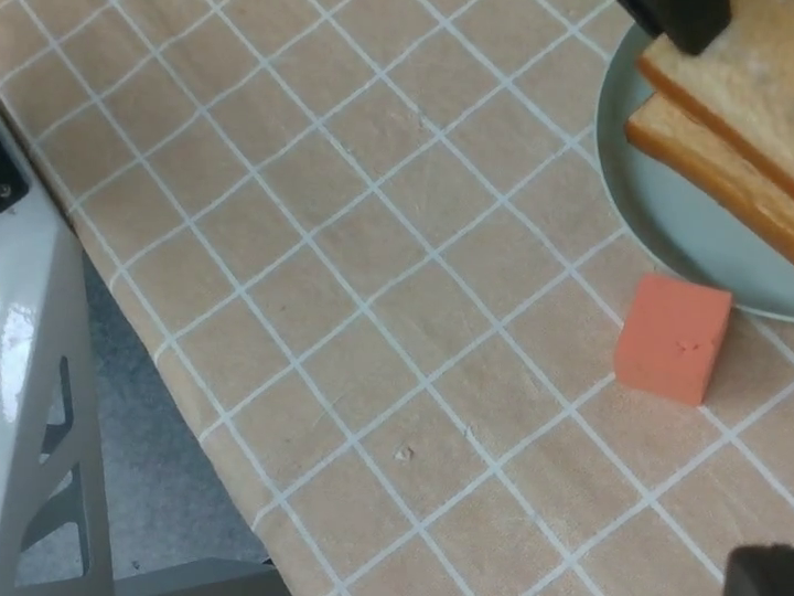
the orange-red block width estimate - 3.5 cm
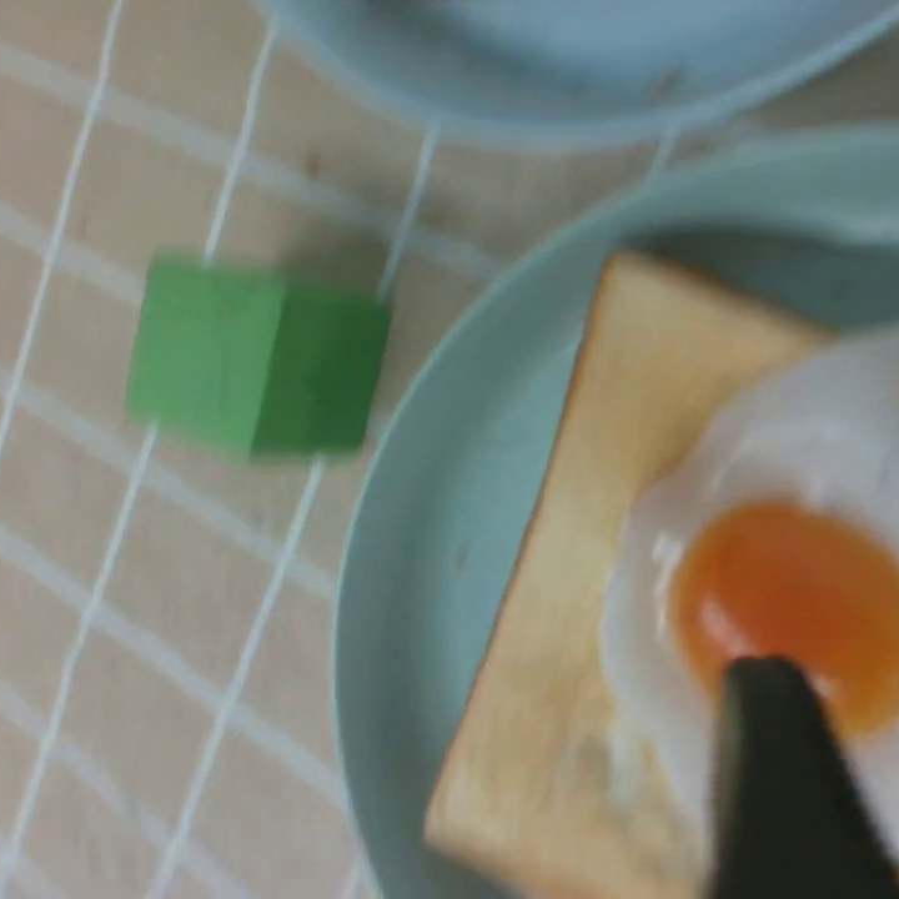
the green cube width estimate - 4.8 cm
